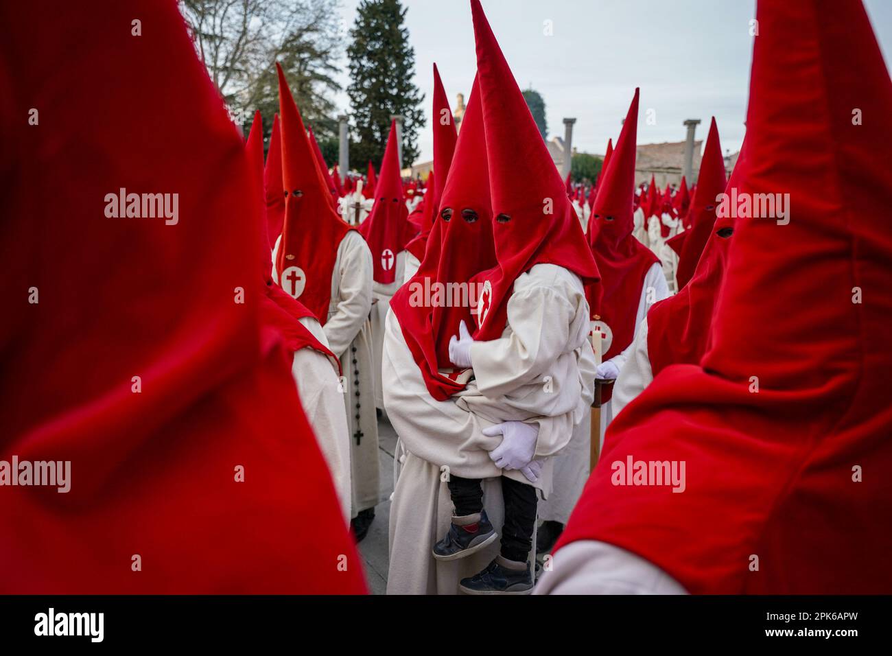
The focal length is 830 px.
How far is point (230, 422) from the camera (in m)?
1.00
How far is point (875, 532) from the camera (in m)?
1.04
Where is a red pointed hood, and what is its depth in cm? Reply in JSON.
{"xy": [452, 257], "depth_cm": 208.0}
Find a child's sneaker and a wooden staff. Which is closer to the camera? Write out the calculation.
Child's sneaker: at (499, 578), depth ≈ 188.6 cm
Wooden staff: at (596, 405), depth ≈ 236.0 cm
Depths: 188.6 < 236.0
Closer to the camera: child's sneaker
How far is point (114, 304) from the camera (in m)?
0.95
